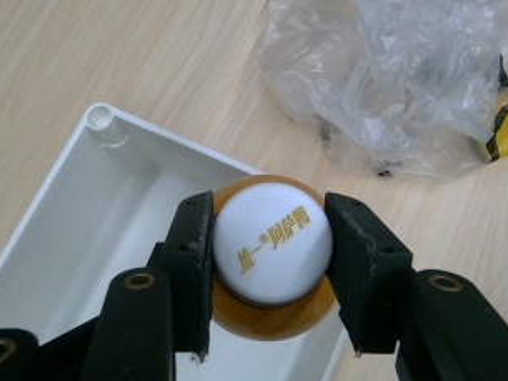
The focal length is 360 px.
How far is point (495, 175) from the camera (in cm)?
28.1
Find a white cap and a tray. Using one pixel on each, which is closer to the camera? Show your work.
White cap: at (273, 232), depth ≈ 8.8 cm
Tray: at (130, 168), depth ≈ 28.9 cm
Comparison: 8.8 < 28.9
Answer: white cap
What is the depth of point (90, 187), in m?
0.26
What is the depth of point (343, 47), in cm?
24.3
